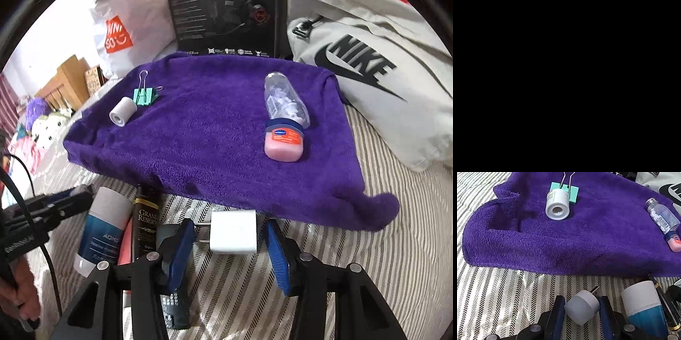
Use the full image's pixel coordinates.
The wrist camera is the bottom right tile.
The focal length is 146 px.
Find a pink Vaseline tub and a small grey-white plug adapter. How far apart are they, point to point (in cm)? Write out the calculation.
Pink Vaseline tub: at (675, 243), depth ≈ 21.5 cm
Small grey-white plug adapter: at (583, 307), depth ≈ 10.5 cm
Offset across the image ≈ 17.7 cm
Depth offset = 21.5 - 10.5 = 11.0 cm
Distance = √(offset across the image² + depth offset²) = √(17.7² + 11.0²) = 20.8 cm
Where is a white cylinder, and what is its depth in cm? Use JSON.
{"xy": [557, 206], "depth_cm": 15.9}
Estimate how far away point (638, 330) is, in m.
0.073
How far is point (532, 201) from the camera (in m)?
0.182
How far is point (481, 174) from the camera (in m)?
0.200
